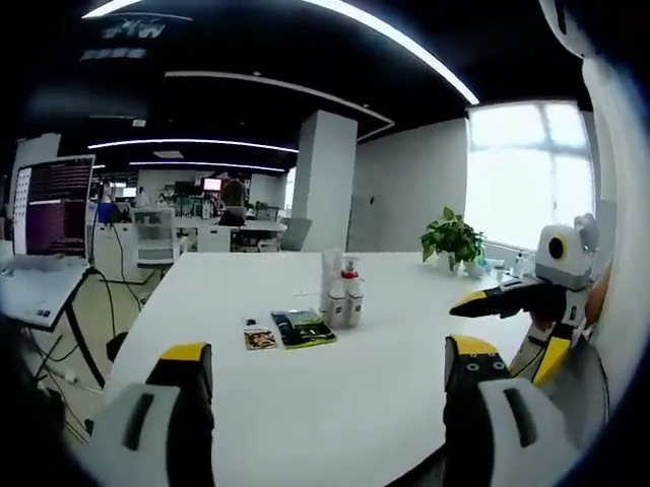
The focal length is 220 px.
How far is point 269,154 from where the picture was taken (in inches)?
201.97

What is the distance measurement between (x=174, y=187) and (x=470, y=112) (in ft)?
21.22

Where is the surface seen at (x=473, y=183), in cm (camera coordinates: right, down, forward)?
(181.1, -76.1, 215.6)

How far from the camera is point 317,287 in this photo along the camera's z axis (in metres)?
0.73

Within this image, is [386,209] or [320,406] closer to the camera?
[320,406]

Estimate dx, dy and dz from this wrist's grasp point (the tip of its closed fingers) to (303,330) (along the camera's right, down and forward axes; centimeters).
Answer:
(-5.4, 14.0, 32.0)

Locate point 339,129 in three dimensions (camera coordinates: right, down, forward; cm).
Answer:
(16.8, -176.3, 296.3)

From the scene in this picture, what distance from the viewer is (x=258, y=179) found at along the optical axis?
16.880 ft

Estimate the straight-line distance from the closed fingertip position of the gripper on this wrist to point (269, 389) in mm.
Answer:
238

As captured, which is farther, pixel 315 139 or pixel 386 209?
pixel 386 209

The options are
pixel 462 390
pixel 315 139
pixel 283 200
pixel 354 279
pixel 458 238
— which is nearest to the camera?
pixel 462 390

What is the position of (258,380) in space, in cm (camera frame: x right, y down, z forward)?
(-11.2, 21.8, 27.7)

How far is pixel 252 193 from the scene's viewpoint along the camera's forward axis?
5.12m

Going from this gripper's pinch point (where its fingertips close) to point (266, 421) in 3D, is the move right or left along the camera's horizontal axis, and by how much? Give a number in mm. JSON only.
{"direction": "left", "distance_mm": 79}

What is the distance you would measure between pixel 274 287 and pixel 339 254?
311mm

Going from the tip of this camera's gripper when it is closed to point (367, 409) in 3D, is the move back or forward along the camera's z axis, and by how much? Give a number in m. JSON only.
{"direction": "forward", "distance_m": 0.115}

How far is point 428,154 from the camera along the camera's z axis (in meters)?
2.70

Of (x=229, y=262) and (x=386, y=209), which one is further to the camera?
(x=386, y=209)

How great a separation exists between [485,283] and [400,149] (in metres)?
2.89

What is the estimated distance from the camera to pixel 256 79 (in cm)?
202.9

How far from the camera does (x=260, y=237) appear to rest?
2.82 meters

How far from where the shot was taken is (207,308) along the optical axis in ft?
1.54

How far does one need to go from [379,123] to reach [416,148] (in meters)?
0.97

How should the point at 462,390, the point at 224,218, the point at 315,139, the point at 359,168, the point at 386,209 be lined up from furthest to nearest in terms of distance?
the point at 359,168
the point at 386,209
the point at 315,139
the point at 224,218
the point at 462,390

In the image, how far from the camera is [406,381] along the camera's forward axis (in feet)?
0.97

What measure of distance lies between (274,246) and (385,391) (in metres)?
2.66

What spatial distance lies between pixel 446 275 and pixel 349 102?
2.82 metres
